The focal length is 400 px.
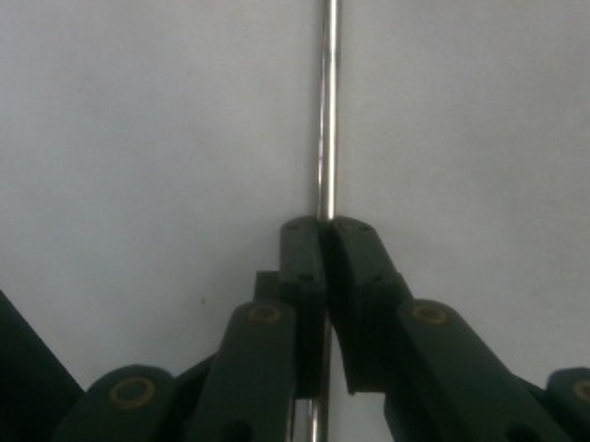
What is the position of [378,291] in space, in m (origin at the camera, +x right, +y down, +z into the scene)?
(0.014, 0.012, 0.068)

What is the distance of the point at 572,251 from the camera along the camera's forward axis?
112 millimetres

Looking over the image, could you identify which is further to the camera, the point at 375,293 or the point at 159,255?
the point at 159,255

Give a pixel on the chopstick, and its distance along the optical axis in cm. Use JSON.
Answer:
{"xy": [327, 111], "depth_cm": 10.2}

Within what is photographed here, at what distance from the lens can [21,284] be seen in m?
0.107

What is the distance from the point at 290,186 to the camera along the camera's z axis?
106 millimetres

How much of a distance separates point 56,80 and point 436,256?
109mm

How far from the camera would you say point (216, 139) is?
103mm

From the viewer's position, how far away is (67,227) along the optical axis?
0.105m

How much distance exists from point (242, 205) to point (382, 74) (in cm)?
4.9

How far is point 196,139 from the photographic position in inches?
4.03

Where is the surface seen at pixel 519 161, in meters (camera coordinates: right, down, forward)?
(0.059, -0.016, 0.106)

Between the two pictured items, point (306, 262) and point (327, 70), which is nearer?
point (306, 262)

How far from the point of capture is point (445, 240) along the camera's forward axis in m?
0.110

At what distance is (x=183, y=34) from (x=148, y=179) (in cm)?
3.7

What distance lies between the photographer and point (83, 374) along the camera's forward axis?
11.3cm

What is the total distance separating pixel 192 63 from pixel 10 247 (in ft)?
0.227
